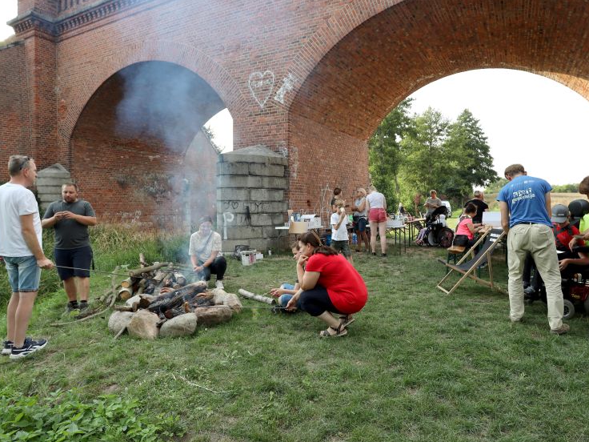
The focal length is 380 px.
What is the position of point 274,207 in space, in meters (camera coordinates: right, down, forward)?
(-0.49, -0.36, 10.35)

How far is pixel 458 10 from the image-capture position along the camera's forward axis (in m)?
8.45

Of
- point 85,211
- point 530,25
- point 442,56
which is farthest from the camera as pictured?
point 442,56

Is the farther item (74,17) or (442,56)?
(74,17)

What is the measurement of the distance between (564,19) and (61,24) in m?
16.6

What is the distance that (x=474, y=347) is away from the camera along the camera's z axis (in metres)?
3.58

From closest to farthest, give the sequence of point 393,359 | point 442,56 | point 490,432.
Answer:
point 490,432 < point 393,359 < point 442,56

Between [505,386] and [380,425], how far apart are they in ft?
3.64

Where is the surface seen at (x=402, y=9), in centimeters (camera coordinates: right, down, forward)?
(252, -494, 857)

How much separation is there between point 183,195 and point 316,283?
620 inches

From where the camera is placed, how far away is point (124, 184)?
1642 cm

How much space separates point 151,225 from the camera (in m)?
17.3

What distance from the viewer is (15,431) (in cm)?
265

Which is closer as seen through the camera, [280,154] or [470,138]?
[280,154]

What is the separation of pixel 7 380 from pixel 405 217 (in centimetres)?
1236

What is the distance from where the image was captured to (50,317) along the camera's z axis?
5.36 metres

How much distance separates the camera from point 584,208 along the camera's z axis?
4710 mm

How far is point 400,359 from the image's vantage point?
3400mm

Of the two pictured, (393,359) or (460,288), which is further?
(460,288)

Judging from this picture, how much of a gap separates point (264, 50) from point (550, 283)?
9.22m

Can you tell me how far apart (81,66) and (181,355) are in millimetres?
14603

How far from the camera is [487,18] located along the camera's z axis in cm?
862

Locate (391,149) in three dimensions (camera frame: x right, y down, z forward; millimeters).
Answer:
(8813, -6451, 33528)
